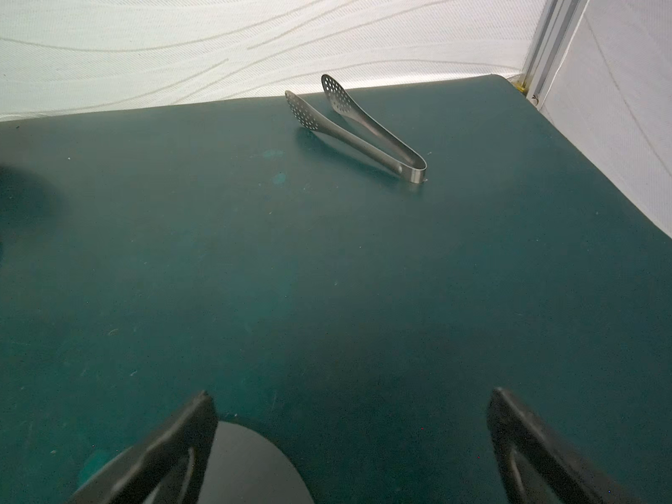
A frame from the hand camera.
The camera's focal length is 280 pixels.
(1) What's the camera depth reading for pixel (429, 279)?
Solution: 20.6 centimeters
(2) Which is nearer to the camera, would you say: pixel (605, 332) or pixel (665, 204)?
Solution: pixel (605, 332)
(3) Say the depth of pixel (25, 218).
Solution: 27.8 centimeters
(4) For this photo, is pixel (33, 159) or pixel (505, 462) closer to the camera?
Solution: pixel (505, 462)
